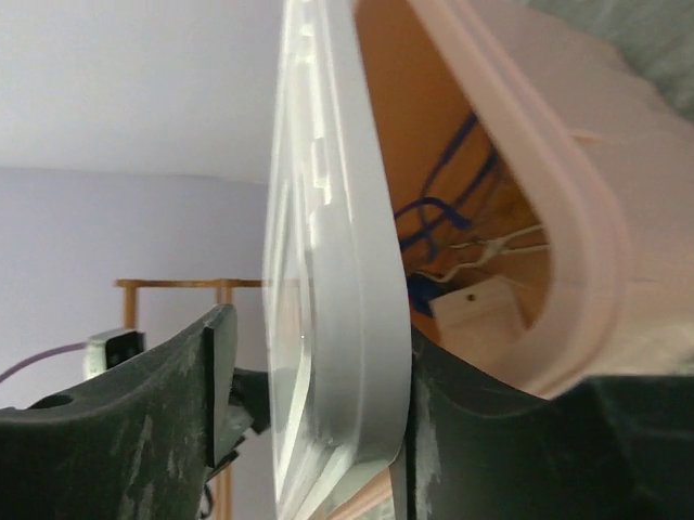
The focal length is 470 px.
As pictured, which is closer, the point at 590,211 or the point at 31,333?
the point at 590,211

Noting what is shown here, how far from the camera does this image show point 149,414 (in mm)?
76

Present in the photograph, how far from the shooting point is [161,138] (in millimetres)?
678

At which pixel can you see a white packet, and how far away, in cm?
[479, 309], 34.5 cm

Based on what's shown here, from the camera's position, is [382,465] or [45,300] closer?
[382,465]

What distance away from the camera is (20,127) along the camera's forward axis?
617mm

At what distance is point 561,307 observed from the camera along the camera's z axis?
111 mm

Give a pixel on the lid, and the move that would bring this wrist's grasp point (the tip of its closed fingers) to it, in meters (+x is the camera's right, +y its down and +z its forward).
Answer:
[333, 282], offset (0.010, -0.013, -0.046)

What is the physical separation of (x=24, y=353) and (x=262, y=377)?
22.11 inches

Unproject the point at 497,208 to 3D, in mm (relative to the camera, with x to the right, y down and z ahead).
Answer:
(97, -34, 311)

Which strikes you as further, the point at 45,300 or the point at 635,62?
the point at 45,300

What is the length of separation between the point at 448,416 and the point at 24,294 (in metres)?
0.882

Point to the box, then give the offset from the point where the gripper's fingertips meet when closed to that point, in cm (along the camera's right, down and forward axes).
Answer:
(604, 216), offset (7.2, -2.8, -3.9)

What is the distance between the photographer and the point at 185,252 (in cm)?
85.6

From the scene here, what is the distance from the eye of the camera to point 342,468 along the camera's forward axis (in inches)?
4.38

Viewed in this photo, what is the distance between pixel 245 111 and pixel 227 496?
535 millimetres

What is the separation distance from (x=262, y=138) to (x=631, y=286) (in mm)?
639

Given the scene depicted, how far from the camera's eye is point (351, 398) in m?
0.099

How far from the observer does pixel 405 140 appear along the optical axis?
1.019 feet

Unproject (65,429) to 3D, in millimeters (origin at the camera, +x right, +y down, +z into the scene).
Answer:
(-32, 19, 51)
